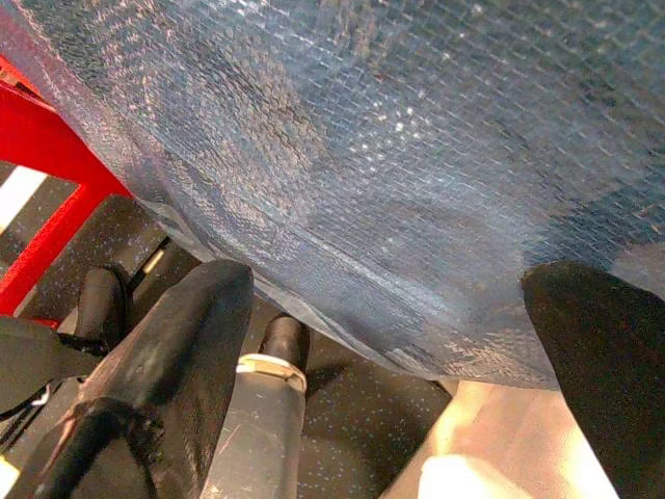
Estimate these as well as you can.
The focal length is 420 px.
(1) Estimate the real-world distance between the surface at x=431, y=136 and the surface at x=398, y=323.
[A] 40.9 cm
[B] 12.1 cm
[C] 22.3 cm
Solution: [B]
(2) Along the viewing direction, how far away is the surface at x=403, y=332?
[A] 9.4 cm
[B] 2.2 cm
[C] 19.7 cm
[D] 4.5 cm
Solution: [C]
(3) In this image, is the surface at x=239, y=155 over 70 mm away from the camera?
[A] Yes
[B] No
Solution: [A]
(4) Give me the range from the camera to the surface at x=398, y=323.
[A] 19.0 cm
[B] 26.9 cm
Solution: [A]
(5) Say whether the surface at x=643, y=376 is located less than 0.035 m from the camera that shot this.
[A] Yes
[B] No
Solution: [B]
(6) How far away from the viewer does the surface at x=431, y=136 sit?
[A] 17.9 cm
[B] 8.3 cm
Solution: [B]
